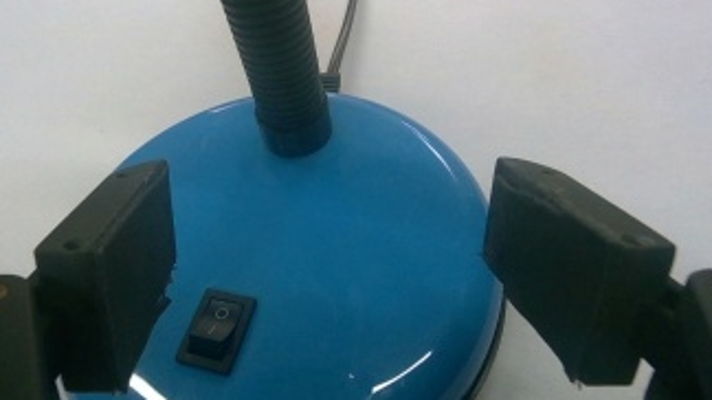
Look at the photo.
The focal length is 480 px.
Operator: Do you know how wide the black rocker switch at [220, 321] is, in cm? Just the number.
Robot: 1.4
